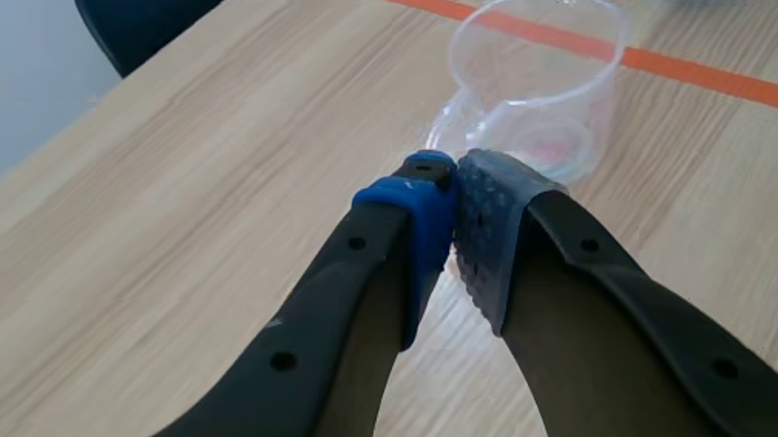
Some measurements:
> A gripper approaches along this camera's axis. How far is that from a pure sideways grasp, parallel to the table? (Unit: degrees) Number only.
50
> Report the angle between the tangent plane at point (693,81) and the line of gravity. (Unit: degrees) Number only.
90
